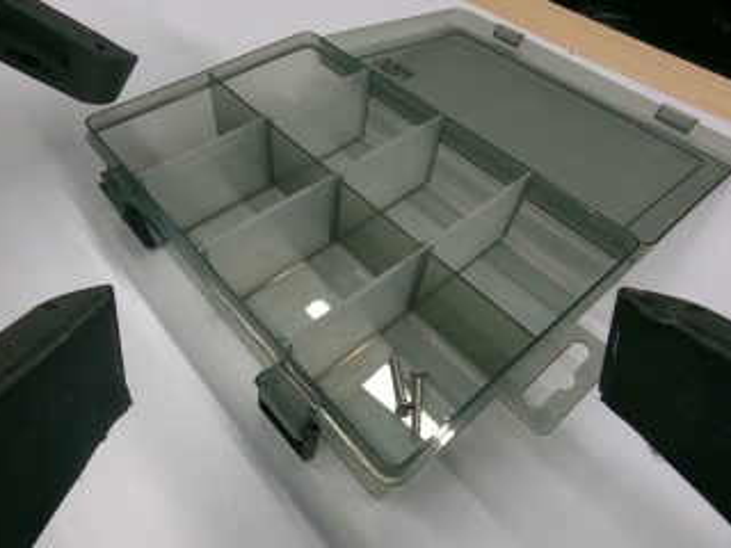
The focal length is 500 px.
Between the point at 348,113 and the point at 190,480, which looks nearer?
the point at 190,480

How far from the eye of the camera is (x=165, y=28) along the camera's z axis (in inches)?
13.27

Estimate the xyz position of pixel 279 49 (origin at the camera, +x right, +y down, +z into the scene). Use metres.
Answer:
(-0.046, -0.119, 0.259)

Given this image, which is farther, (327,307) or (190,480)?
(327,307)

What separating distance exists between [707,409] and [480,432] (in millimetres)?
115

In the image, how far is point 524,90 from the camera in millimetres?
320

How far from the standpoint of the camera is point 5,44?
138 mm

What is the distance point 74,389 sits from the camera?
69 mm

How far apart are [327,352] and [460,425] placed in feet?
0.178

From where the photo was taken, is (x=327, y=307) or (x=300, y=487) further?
(x=327, y=307)

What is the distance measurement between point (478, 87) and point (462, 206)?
10.8 cm

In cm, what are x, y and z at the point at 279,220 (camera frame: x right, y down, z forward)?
(-3.3, -2.1, 19.1)

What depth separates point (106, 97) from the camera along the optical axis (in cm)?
15.6

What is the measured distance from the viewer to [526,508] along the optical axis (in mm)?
171

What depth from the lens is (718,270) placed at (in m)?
0.243

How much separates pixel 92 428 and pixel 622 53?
0.453 m

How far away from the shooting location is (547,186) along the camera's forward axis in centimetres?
20.8

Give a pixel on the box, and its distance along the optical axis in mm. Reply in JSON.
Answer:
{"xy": [350, 250], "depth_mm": 223}
